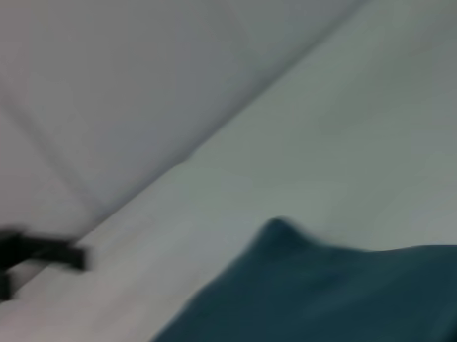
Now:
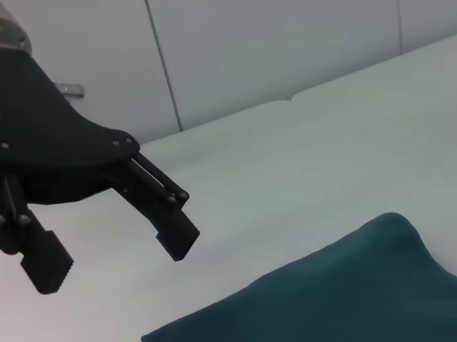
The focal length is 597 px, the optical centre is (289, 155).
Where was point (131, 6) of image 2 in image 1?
[31, 128]
